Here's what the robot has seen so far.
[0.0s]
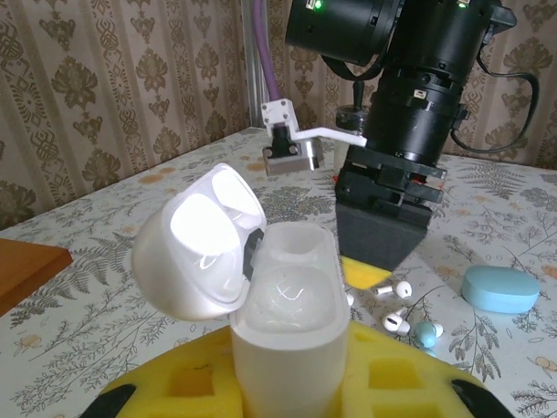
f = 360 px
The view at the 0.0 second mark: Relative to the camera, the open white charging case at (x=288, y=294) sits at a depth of 0.07 m.
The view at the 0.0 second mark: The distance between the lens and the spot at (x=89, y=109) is 0.55 m.
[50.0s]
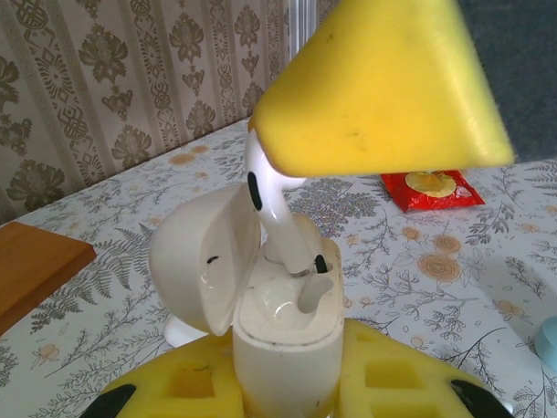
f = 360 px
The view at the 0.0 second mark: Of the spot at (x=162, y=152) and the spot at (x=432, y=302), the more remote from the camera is the spot at (x=162, y=152).
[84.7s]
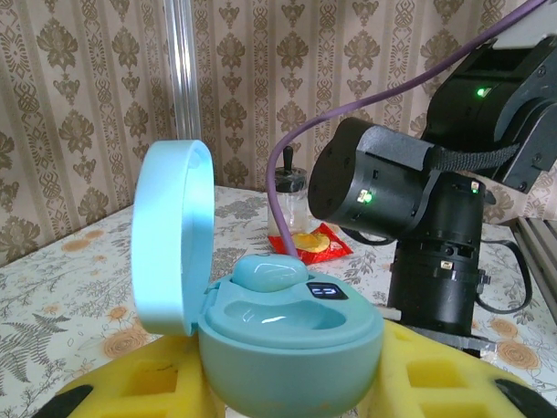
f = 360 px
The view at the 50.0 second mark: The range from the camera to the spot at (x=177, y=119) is 0.61 m.
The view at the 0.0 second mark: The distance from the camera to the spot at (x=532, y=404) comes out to 0.23 m.
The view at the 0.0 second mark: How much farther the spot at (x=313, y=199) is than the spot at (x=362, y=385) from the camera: 0.45 m.
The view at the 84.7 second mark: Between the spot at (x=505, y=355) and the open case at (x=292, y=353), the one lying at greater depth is the spot at (x=505, y=355).
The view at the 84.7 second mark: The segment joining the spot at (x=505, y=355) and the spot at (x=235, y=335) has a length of 0.39 m.
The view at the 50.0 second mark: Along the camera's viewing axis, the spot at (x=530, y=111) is 0.05 m out.
